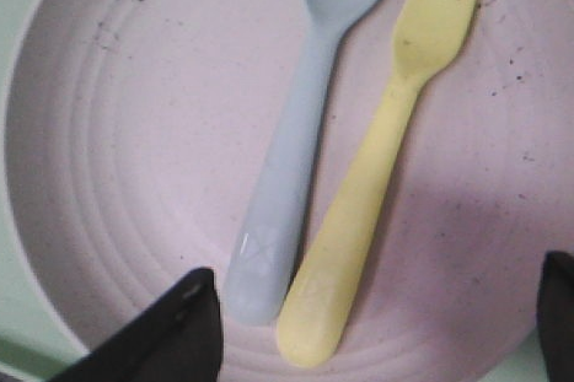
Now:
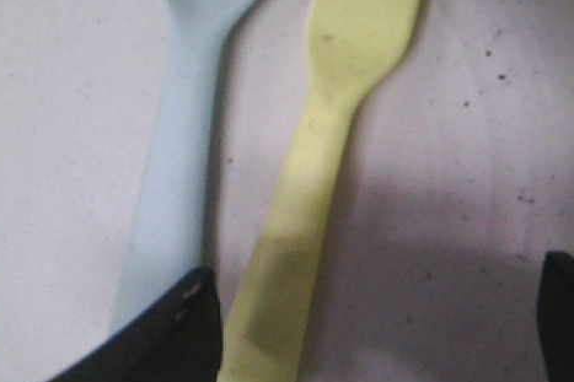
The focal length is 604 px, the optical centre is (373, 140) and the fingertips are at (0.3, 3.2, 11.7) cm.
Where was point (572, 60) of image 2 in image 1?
[565, 68]
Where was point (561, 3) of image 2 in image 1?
[560, 31]
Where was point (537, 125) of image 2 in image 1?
[539, 110]
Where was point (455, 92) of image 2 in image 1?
[487, 85]
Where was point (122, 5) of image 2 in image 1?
[274, 11]
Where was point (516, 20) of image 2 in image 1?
[531, 41]
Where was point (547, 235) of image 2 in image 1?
[540, 182]
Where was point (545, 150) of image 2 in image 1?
[543, 126]
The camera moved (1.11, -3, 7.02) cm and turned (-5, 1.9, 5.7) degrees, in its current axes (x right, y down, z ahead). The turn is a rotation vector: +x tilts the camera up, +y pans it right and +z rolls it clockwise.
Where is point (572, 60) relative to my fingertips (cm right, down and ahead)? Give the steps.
Match in image 1: (565, 68)
Lens distortion: small
Without the rotation = (565, 68) rotated by (5, -1.9, -5.7) degrees = (535, -3)
Parallax in y = -3 - 60 = -63 px
Pixels from centre = -3 - 140 = -143 px
Depth = (focal length * move down - pixels from centre * move ahead) / parallax = (604 * (-3) - (-143) * 7.02) / (-63) = (-1812 - (-1003.86)) / (-63) = -808.14 / (-63) = 12.8 cm
Right of the camera = (x - centre x) * depth / focal length = (572 - 373) * 12.8 / 604 = 4.2 cm
Down from the camera = (y - centre y) * depth / focal length = (60 - 140) * 12.8 / 604 = -1.7 cm
From the fingertips = (right, down, depth) - fingertips = (4.2, -1.7, 12.8) - (0.3, 3.2, 11.7) = (3.9, -4.9, 1.1) cm
Would closing now pinch that exact spot? no
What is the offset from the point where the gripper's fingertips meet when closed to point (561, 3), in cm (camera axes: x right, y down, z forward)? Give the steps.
Match in image 1: (560, 31)
Lens distortion: small
Without the rotation = (560, 31) rotated by (5, -1.9, -5.7) degrees = (528, -40)
Parallax in y = -40 - 3 = -43 px
Pixels from centre = -40 - 140 = -180 px
Depth = (focal length * move down - pixels from centre * move ahead) / parallax = (604 * (-3) - (-180) * 7.02) / (-43) = (-1812 - (-1263.6)) / (-43) = -548.4 / (-43) = 12.8 cm
Right of the camera = (x - centre x) * depth / focal length = (561 - 373) * 12.8 / 604 = 4.0 cm
Down from the camera = (y - centre y) * depth / focal length = (3 - 140) * 12.8 / 604 = -2.9 cm
From the fingertips = (right, down, depth) - fingertips = (4.0, -2.9, 12.8) - (0.3, 3.2, 11.7) = (3.7, -6.1, 1.1) cm
Would closing now pinch that exact spot? no
